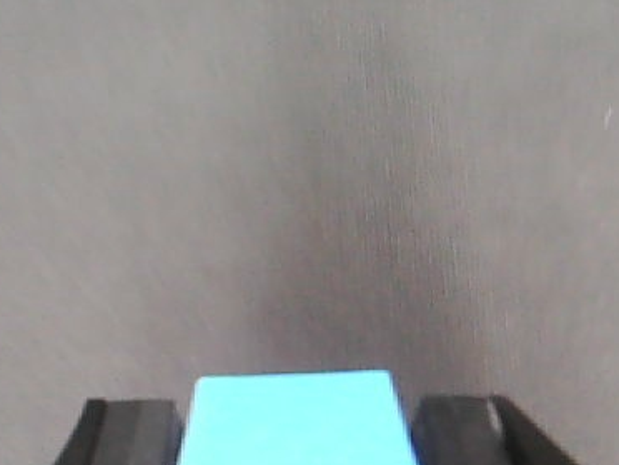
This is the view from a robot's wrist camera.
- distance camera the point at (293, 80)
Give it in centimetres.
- 36.5 centimetres
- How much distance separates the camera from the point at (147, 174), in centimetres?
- 35.5 centimetres
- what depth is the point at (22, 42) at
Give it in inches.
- 14.9 inches
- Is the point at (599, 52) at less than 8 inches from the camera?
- no
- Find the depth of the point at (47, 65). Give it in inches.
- 14.8 inches
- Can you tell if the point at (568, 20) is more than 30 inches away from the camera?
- no
